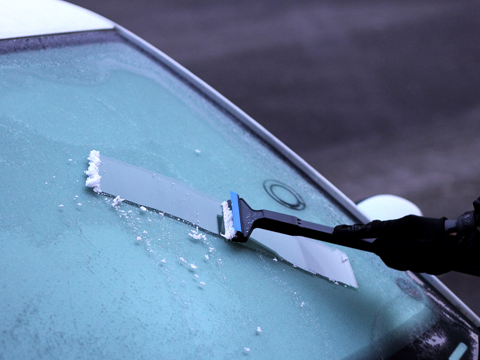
Q: does the white side mirror sit further than 100 inches away from the lens
A: No.
Q: Where along the depth axis is the ice scraper, counting from the camera (inches)?
A: 39.7 inches.
Q: Report the depth value at the black glove. (Unit: inches)
A: 40.7 inches.
Q: Distance of pixel x=55, y=87 from the lens (inches)?
A: 42.8 inches.
Q: The ice scraper at pixel x=294, y=227 to pixel x=219, y=299, how far (inches)?
A: 8.1 inches.
Q: Depth reading at pixel x=441, y=246 (inches)?
A: 41.3 inches.
